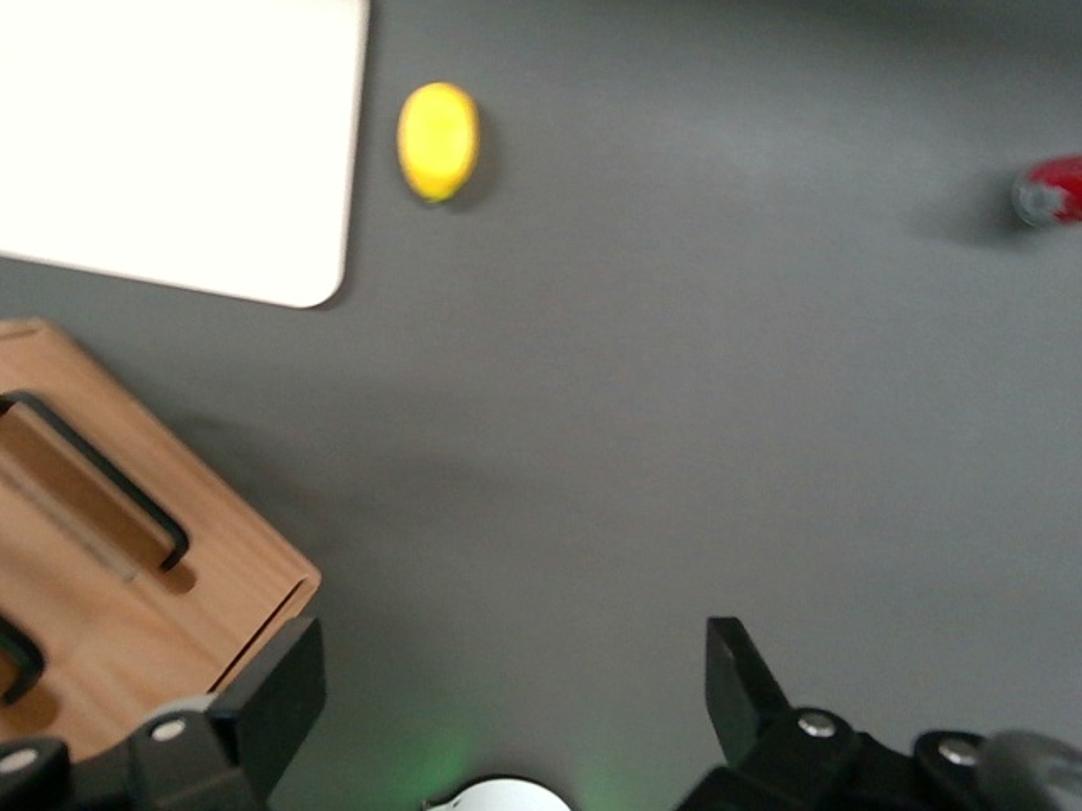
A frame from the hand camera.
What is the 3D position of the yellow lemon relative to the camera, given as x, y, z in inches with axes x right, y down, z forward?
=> (-3.3, -8.3, 19.0)
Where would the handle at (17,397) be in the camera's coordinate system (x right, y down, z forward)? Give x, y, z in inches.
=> (-14.8, -0.2, 18.0)
